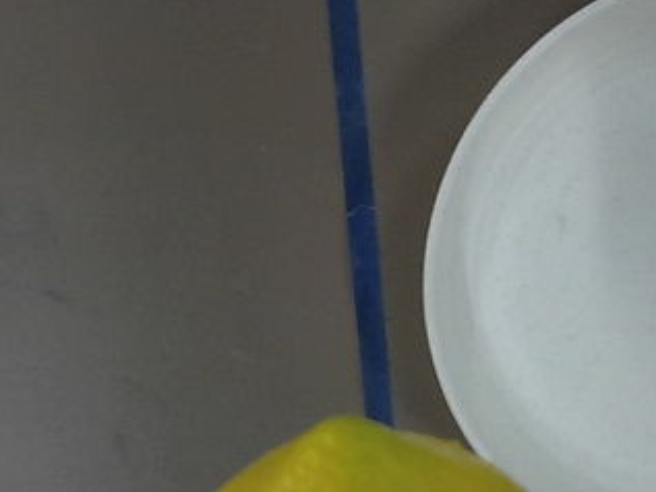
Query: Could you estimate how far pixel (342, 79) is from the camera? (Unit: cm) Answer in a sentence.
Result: In camera coordinates, pixel (342, 79) has a depth of 32.7 cm.
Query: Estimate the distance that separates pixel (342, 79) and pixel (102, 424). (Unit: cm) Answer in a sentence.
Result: The direct distance between pixel (342, 79) and pixel (102, 424) works out to 14.9 cm.
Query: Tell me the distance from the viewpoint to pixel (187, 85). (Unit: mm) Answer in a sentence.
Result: Pixel (187, 85) appears at a camera distance of 326 mm.
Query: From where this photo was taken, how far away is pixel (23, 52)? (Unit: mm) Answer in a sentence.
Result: Pixel (23, 52) has a depth from the camera of 323 mm.
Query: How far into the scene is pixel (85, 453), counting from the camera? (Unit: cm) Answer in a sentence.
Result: From the lens, pixel (85, 453) is about 34.3 cm away.
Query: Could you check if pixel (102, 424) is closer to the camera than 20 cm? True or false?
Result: false
